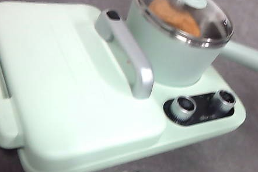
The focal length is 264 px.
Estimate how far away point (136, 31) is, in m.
0.378
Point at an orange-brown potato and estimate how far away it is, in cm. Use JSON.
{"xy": [172, 15], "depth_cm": 37.1}
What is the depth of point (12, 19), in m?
0.348
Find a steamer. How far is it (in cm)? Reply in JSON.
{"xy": [171, 56], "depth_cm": 36.7}
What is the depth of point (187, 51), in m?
0.358
